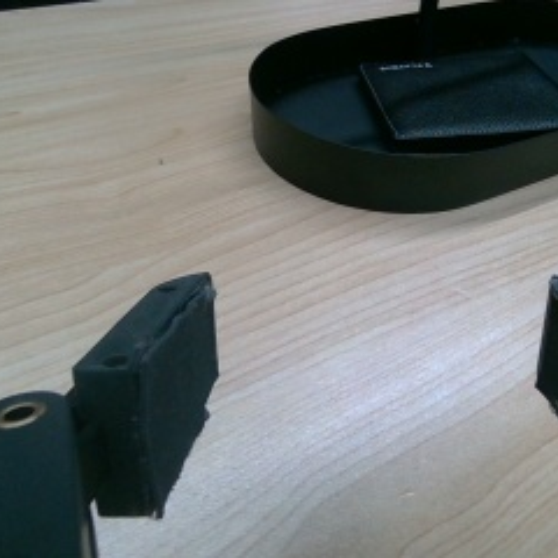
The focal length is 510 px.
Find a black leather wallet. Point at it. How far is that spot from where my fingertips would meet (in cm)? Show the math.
Where the fingertips would meet: pixel (373, 313), depth ~ 11.4 cm
Black leather wallet: pixel (475, 96), depth ~ 27.9 cm
Ahead = object depth - fingertip depth = 27.9 - 11.4 = 16.5 cm
Right of the fingertips ~ 7.1 cm
Down from the fingertips ~ -10.9 cm
Straight-line distance = sqrt(ahead**2 + right**2 + down**2) = sqrt(16.5**2 + 7.1**2 + (-10.9)**2) = 21.0 cm
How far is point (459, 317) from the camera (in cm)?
19.3
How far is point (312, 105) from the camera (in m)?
0.302
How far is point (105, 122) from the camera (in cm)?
28.1
